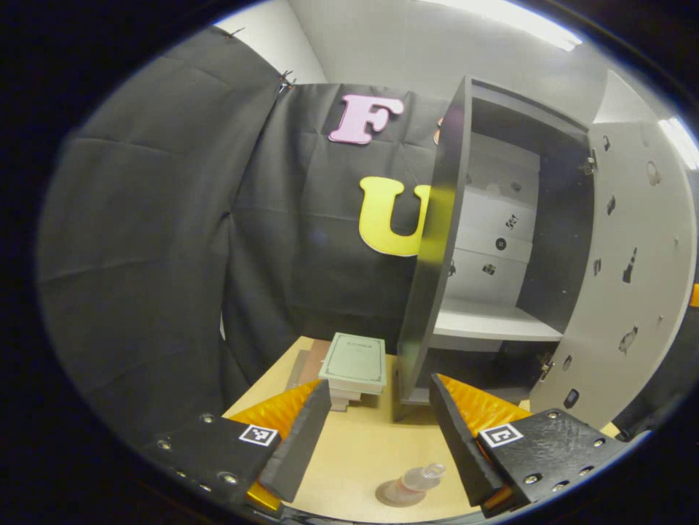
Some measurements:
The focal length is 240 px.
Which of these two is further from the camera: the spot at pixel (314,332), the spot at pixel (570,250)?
the spot at pixel (314,332)
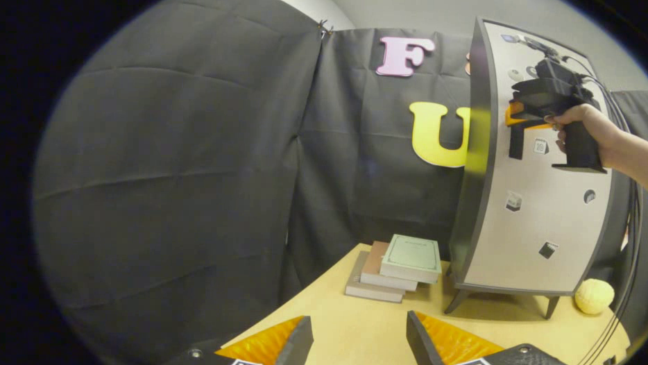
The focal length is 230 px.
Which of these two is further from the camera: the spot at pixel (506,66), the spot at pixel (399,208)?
the spot at pixel (399,208)
